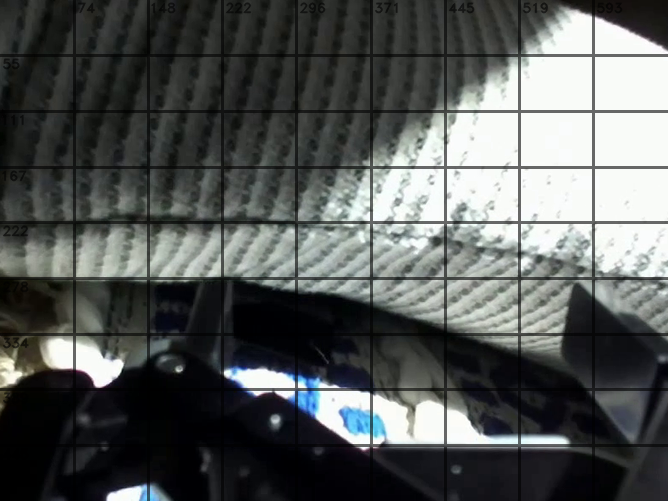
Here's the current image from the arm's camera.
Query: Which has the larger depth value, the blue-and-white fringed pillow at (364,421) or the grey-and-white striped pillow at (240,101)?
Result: The blue-and-white fringed pillow.
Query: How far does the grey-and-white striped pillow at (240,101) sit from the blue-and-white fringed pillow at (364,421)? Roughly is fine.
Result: 12 centimeters.
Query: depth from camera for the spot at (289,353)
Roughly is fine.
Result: 23 centimeters.
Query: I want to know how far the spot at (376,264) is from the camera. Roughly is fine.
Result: 20 centimeters.
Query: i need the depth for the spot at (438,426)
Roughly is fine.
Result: 24 centimeters.
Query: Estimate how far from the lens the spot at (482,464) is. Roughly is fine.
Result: 10 centimeters.
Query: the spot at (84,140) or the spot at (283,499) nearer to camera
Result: The spot at (283,499).
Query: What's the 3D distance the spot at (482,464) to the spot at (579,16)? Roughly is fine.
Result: 19 centimeters.
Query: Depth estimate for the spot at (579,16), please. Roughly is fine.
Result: 23 centimeters.
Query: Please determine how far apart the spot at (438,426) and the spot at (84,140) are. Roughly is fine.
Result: 16 centimeters.
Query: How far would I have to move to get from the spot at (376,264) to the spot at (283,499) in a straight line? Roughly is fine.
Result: 12 centimeters.
